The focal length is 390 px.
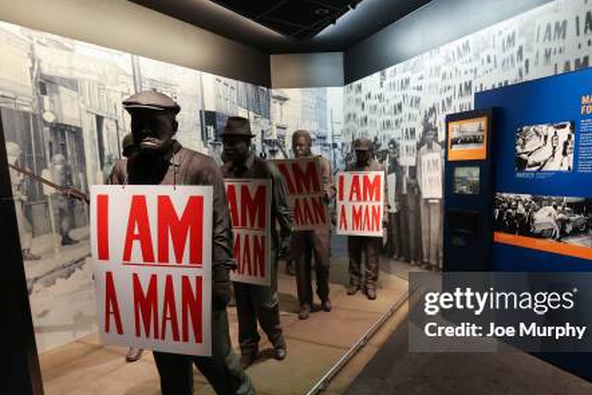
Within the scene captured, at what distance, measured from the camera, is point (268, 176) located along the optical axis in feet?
10.1

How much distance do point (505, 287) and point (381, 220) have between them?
157 centimetres

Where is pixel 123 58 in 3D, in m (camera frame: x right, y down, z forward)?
(-1.92, -1.56, 4.70)

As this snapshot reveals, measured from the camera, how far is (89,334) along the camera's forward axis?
4339 mm

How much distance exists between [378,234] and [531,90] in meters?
2.20

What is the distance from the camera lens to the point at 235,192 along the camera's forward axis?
297 cm

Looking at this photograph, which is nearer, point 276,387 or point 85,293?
point 276,387

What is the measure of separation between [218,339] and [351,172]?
10.0 feet

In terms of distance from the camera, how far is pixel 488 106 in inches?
139

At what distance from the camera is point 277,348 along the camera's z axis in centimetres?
342

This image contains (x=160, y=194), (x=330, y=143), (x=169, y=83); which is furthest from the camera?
(x=330, y=143)

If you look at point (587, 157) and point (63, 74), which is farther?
point (63, 74)

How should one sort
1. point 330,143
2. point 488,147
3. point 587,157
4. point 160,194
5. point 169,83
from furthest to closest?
point 330,143
point 169,83
point 488,147
point 587,157
point 160,194

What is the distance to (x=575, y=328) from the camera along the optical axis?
9.34 ft

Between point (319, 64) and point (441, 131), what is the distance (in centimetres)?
294

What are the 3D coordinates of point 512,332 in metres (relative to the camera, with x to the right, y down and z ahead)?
(2.06, 1.29, 3.41)

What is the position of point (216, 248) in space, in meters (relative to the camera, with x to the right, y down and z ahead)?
(-0.40, 0.27, 2.02)

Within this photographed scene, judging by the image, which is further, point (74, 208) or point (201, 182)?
point (74, 208)

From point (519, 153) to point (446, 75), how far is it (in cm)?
227

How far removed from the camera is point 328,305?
460 cm

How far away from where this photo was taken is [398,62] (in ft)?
19.7

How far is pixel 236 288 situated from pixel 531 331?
265 centimetres

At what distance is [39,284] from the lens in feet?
13.1
